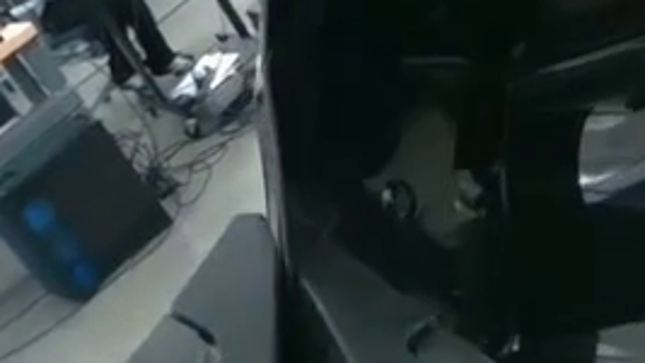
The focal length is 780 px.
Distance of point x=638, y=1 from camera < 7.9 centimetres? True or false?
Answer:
False.
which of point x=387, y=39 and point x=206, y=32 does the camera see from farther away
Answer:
Point x=206, y=32.
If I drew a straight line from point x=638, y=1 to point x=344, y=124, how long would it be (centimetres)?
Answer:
6 centimetres.
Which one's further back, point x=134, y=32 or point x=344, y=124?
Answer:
Point x=134, y=32.
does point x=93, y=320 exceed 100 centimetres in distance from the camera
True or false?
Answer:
True.
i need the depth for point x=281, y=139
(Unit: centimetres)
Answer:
11 centimetres.
